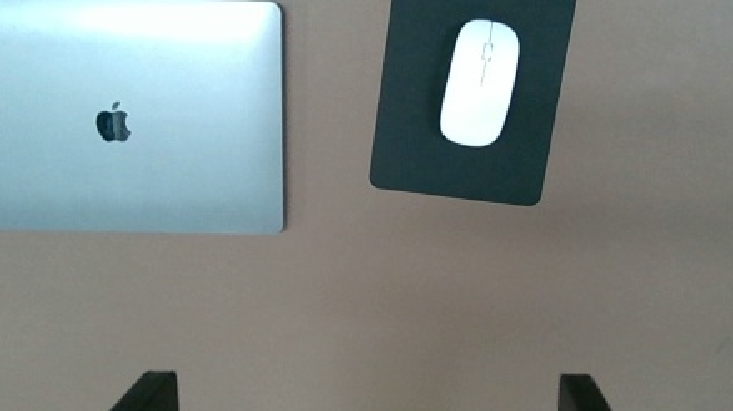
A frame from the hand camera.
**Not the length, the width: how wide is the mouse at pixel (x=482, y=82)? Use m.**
0.058 meters.

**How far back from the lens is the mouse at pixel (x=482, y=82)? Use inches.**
22.4 inches.

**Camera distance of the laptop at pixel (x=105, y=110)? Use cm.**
57.6 centimeters.

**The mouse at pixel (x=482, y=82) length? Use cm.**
11.1 centimeters.

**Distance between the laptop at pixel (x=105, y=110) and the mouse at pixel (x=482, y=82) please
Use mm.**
337 millimeters.

